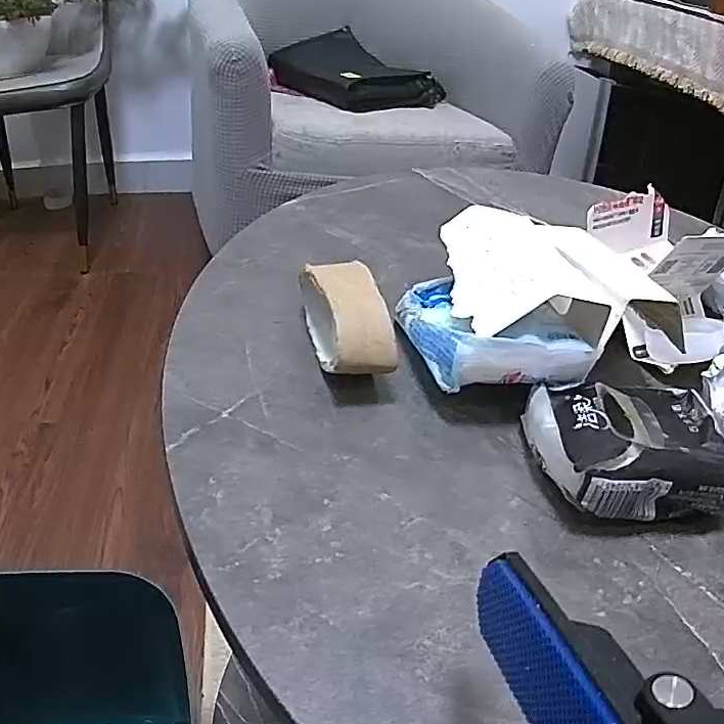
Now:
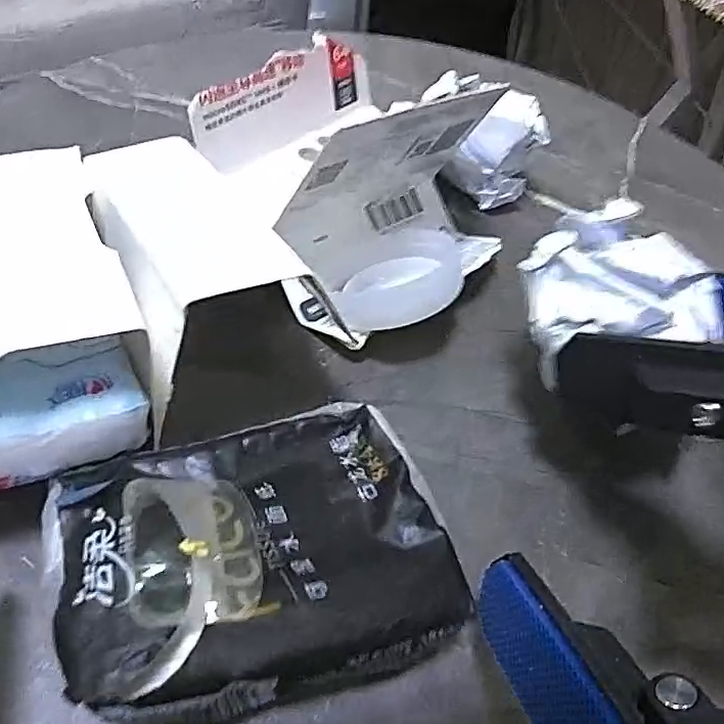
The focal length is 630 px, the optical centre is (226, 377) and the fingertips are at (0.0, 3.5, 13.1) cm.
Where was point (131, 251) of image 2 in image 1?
[582, 275]
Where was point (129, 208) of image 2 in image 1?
[575, 254]
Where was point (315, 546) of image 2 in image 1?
[677, 438]
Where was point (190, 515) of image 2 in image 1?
[625, 405]
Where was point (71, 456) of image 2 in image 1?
[552, 371]
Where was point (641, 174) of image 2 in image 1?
out of view
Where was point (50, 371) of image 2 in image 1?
[545, 324]
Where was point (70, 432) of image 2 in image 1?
[562, 353]
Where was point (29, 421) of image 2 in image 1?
[542, 342]
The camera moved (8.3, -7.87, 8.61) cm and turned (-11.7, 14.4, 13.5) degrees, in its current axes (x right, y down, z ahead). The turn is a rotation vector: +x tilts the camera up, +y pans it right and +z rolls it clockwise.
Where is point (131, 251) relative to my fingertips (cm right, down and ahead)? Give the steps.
In image 1: (582, 275)
Lens distortion: too large to triangulate
Depth ≈ 13.1 cm
Right of the camera = (x − centre x) × depth ÷ focal length = (131 − 226) × 13.1 ÷ 630 = -2.0 cm
Down from the camera = (y − centre y) × depth ÷ focal length = (251 − 377) × 13.1 ÷ 630 = -2.6 cm
From the fingertips = (right, down, depth) − fingertips = (-2.0, -2.6, 13.1) − (0.0, 3.5, 13.1) = (-2.0, -6.1, 0.0) cm
If I closed now, would that point be between the fingertips? no
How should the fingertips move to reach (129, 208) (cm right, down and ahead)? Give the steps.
In image 1: (575, 254)
Lens distortion: too large to triangulate
Depth ≈ 13.7 cm
Right of the camera ≈ -2.2 cm
Down from the camera ≈ -3.8 cm
From the fingertips = (right, down, depth) − fingertips = (-2.2, -3.8, 13.7) − (0.0, 3.5, 13.1) = (-2.2, -7.3, 0.6) cm
If I closed now, would that point be between the fingertips? no
